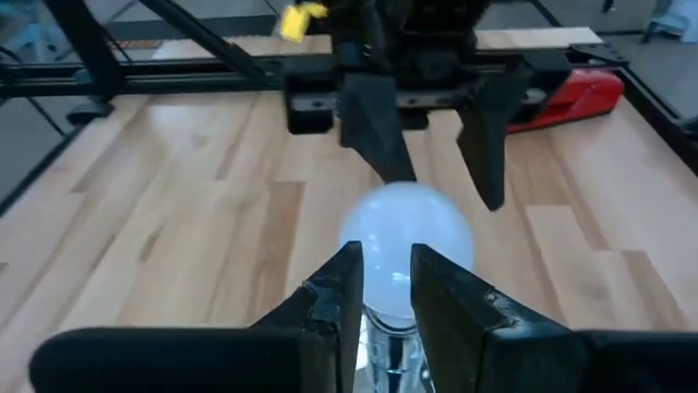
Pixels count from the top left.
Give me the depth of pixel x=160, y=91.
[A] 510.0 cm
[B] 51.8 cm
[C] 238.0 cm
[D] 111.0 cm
B
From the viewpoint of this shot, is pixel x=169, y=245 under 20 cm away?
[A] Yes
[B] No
B
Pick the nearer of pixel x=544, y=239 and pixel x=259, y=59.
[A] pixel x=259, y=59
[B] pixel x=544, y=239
B
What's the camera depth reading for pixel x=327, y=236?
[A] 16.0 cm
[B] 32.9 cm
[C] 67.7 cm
B
